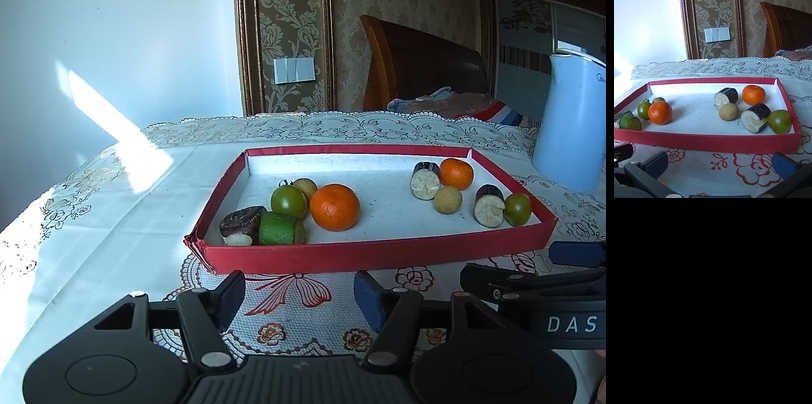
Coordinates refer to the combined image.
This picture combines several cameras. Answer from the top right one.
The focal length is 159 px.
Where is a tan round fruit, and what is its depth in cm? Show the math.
Location: (728, 112)
Opposite edges: (718, 112), (739, 112)
Apparent span = 739 - 718 = 21 px
Actual span: about 3.2 cm
Distance = focal length * actual span / apparent span = 159 * 3.2 / 21 = 24.2 cm
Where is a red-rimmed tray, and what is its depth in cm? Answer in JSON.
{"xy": [703, 142], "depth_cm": 19.0}
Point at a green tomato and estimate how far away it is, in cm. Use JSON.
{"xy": [779, 121], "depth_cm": 20.4}
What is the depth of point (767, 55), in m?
1.17
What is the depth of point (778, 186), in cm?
6.3
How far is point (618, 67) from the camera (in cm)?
79.6
